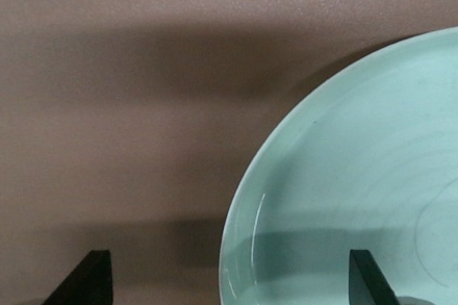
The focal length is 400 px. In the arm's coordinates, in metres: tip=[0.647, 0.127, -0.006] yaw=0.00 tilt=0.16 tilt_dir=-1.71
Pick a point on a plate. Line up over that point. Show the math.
Plate: pixel (434, 158)
Going straight down, the gripper lands at: (230, 259)
Gap right in the picture: about 0.078 m
Gap up in the picture: about 0.043 m
Picture right, in the arm's axes = (cos(yaw), sin(yaw)) = (cos(0.00), sin(0.00)) = (1.000, 0.000)
Picture up, in the arm's axes = (-sin(yaw), cos(yaw)) = (0.000, 1.000)
Move = gap right * picture right + gap up * picture up = 0.078 * (1.000, 0.000) + 0.043 * (0.000, 1.000) = (0.078, 0.043) m
Target = tip + move = (0.647, 0.127) + (0.078, 0.043) = (0.725, 0.170) m
Distance to move = sqrt(0.078^2 + 0.043^2) = 0.089 m
Already lined up (within 0.02 m)? 0.089 >= 0.02, so no
